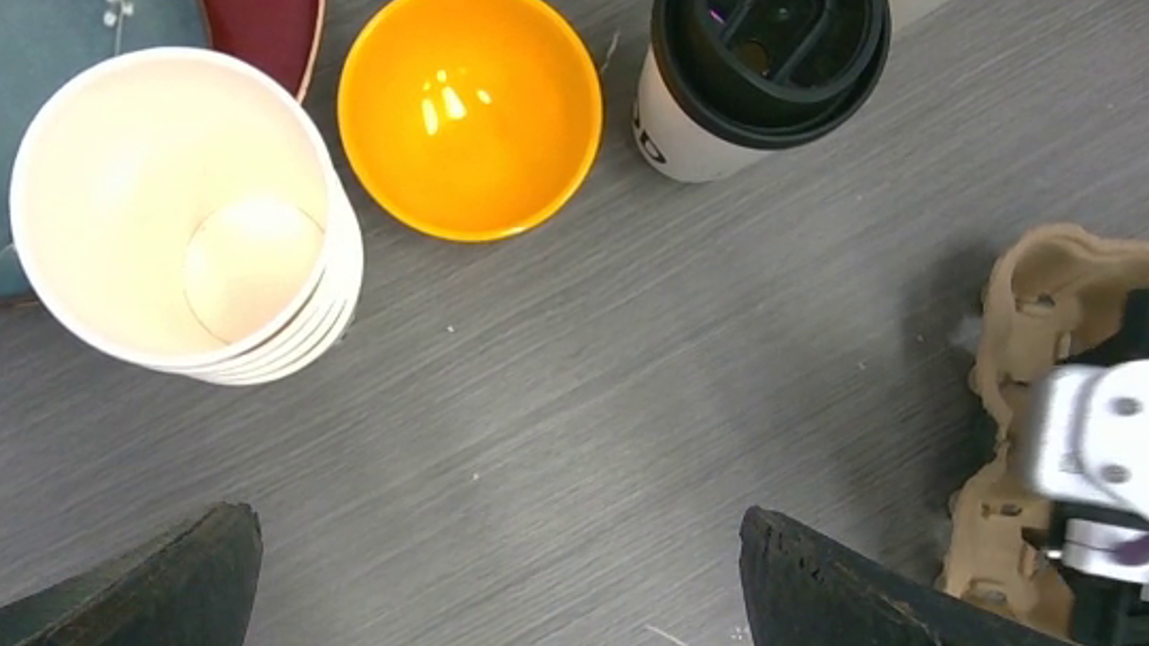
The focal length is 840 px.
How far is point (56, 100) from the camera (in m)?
0.22
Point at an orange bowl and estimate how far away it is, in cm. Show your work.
Location: (468, 86)
Edge pixels: (338, 110), (602, 110)
Span in pixels = 602 - 338 = 264 px
True span ≈ 11.2 cm
Depth = focal length × true span / span in pixels = 840 × 11.2 / 264 = 35.6 cm
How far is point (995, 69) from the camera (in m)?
0.43
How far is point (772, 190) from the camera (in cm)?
42.1
